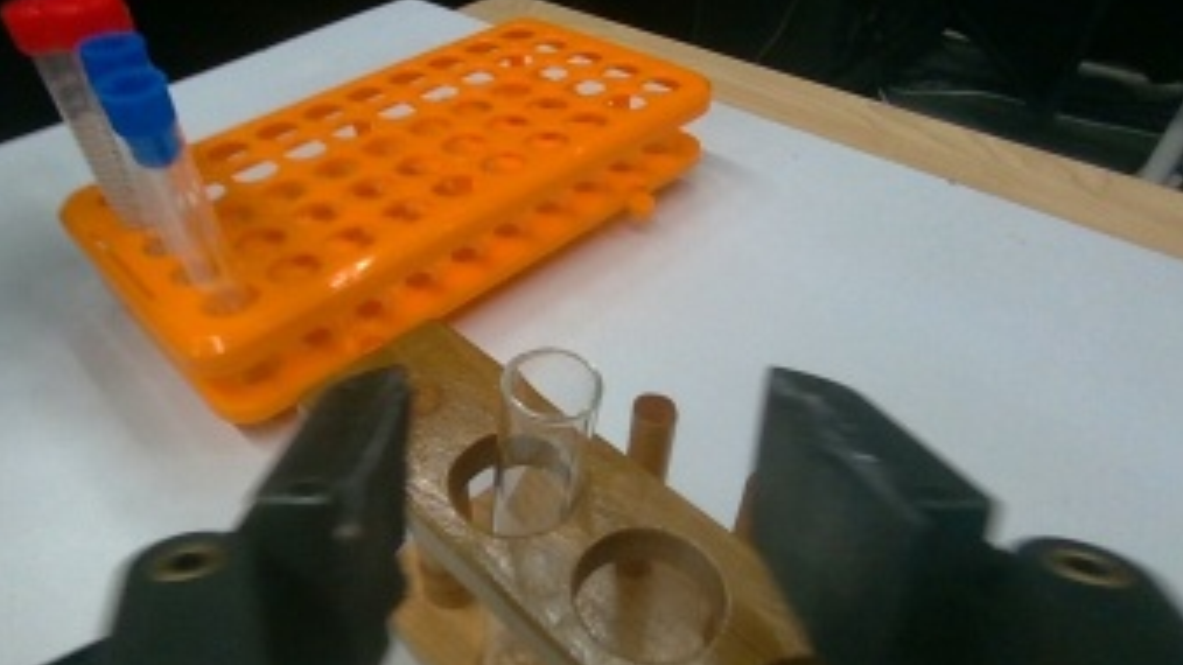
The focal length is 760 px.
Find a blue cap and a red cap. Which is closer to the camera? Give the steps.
Blue cap: pixel (134, 96), depth: about 17.6 cm
Red cap: pixel (61, 12), depth: about 19.9 cm
Depths: 17.6 < 19.9
Closer to the camera: blue cap
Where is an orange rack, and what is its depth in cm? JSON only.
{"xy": [400, 187], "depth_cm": 27.4}
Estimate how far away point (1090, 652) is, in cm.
5.5
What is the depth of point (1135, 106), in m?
1.65
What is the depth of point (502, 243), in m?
0.29
